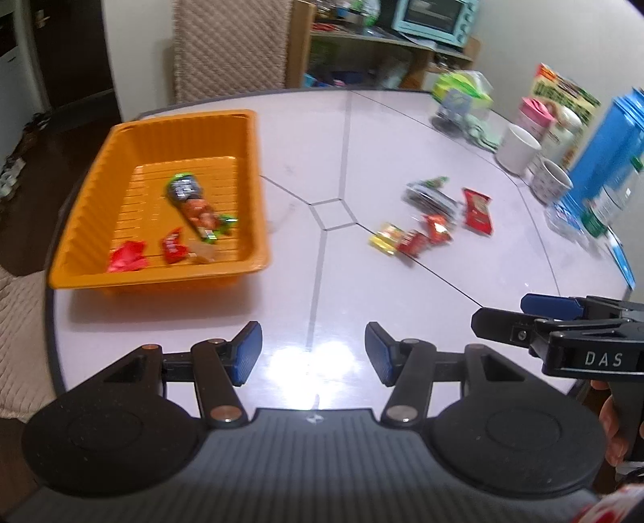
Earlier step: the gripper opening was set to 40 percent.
how far away is the teal oven at (437,18) from the pink-lidded cup at (537,115) Best guess: 92 cm.
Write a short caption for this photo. Robot grippers face a table with wrapped snacks, some of them in a plastic basket.
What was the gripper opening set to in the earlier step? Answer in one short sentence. The gripper opening was set to 40 percent.
Estimate the distance from the camera to the larger red packet at (477,211). Roughly 39 cm.
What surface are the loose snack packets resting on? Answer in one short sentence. They are on a glossy white table with thin dark lines across it.
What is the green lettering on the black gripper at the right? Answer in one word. White
